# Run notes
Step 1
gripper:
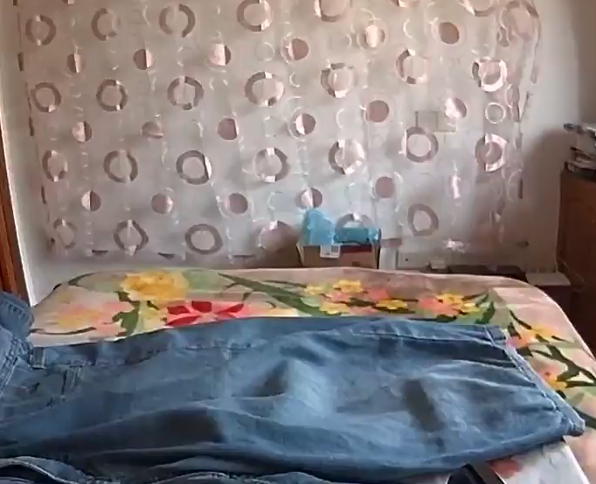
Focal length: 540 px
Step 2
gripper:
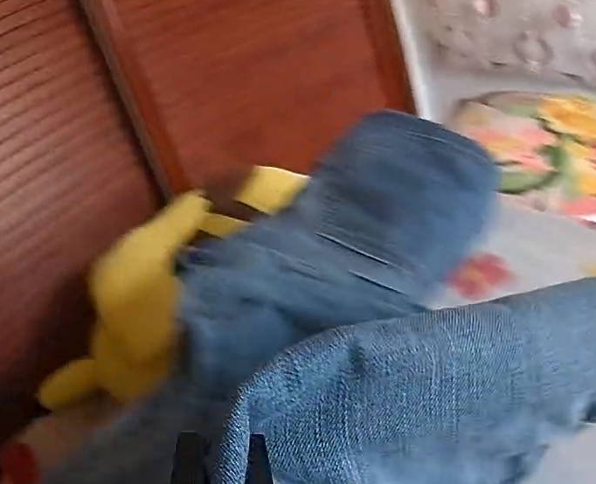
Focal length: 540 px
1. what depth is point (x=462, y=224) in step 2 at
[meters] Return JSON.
{"value_m": 0.40}
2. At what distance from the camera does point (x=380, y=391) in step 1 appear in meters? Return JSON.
{"value_m": 0.34}
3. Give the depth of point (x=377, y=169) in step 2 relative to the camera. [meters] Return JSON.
{"value_m": 0.44}
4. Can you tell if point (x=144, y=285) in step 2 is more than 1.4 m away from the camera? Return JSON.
{"value": false}
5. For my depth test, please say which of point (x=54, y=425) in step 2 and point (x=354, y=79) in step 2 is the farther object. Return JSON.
{"value": "point (x=354, y=79) in step 2"}
